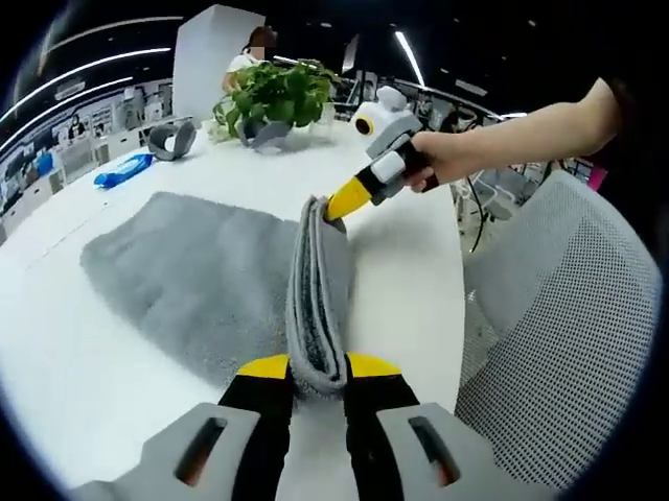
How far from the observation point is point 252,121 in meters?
0.536

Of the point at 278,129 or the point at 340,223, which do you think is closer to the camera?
the point at 340,223

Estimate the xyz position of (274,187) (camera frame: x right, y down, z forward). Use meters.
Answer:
(-0.088, -0.111, 0.351)

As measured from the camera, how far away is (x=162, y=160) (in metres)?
0.460

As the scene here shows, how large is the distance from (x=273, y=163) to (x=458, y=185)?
84.0 cm

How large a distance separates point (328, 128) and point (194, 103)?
116.73 inches

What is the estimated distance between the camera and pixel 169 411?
0.086m

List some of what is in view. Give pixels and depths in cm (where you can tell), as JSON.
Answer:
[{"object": "white table", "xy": [63, 344]}, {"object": "grey towel", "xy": [314, 313], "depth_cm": 12.5}]

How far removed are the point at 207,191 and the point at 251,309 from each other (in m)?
0.266

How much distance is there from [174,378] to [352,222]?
0.863 ft

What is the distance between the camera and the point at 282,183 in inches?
14.48

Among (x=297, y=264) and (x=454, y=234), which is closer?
(x=297, y=264)

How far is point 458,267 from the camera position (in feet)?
0.816

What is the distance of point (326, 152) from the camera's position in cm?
58.2

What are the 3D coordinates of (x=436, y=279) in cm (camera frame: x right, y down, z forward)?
(12.2, 2.8, 22.6)

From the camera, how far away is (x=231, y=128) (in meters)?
0.551

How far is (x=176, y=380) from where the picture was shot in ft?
0.343

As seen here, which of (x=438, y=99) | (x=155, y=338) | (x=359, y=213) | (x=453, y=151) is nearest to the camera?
(x=155, y=338)
